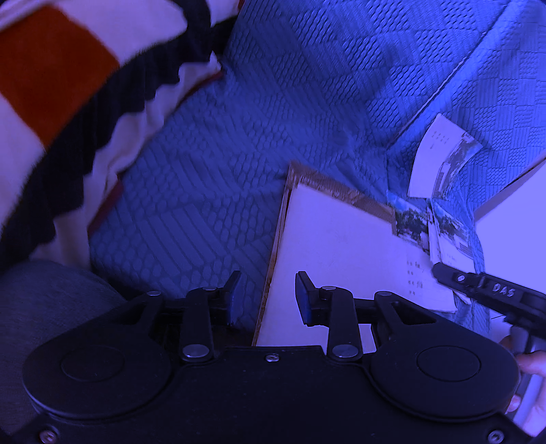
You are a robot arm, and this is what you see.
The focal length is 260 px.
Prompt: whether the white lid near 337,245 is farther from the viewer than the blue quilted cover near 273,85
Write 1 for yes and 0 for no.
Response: 0

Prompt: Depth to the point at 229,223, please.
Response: Roughly 0.266 m.

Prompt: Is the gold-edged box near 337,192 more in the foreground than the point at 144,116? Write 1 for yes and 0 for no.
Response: 0

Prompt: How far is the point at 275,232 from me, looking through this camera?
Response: Roughly 0.278 m from the viewpoint.

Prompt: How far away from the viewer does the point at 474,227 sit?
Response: It's roughly 0.538 m from the lens.

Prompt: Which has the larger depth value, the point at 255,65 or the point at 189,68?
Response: The farther one is the point at 255,65.

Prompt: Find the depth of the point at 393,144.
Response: Roughly 0.446 m from the viewpoint.

